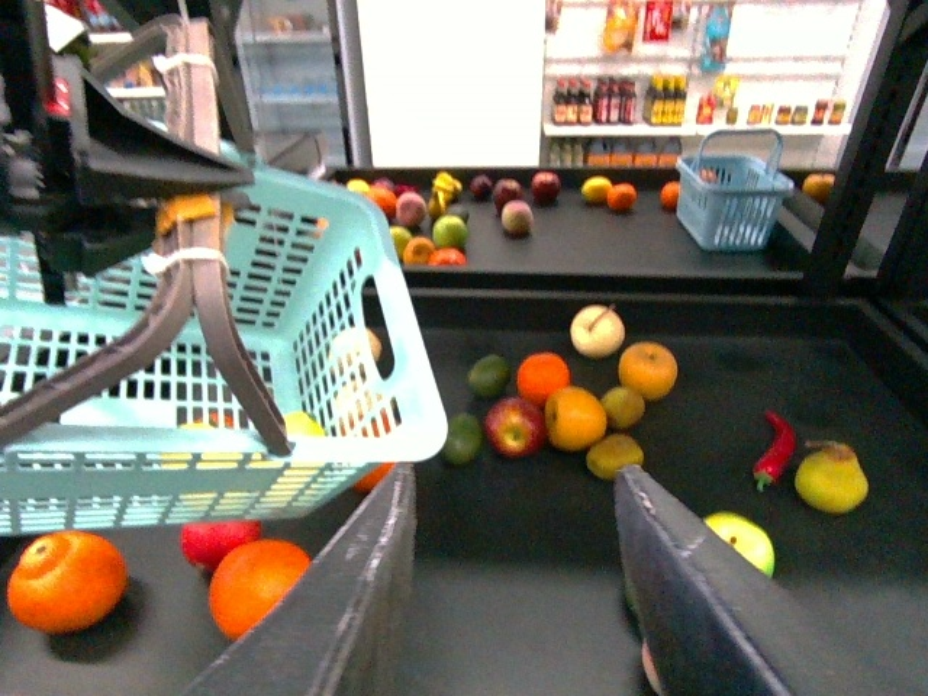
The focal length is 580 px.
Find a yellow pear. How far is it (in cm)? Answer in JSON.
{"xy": [830, 480], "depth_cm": 65.8}
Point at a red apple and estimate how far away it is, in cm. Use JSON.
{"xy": [511, 427], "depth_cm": 73.4}
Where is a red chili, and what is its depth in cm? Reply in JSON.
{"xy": [776, 448], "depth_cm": 74.7}
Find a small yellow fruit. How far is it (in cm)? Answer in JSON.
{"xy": [302, 424], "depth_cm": 52.2}
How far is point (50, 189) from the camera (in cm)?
24.2
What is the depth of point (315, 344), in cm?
56.7
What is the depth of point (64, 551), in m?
0.54
